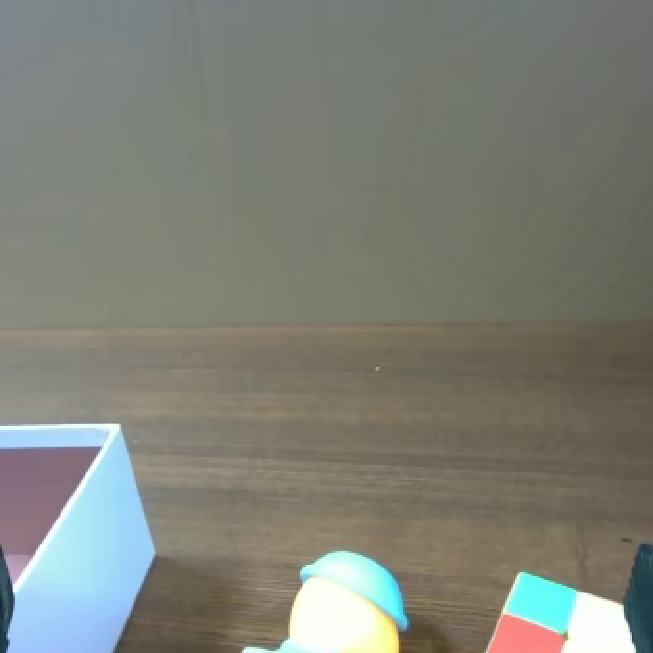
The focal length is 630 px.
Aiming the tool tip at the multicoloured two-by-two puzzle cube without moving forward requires 90 mm to the right and 130 mm down.
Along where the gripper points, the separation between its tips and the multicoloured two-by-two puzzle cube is 95 mm.
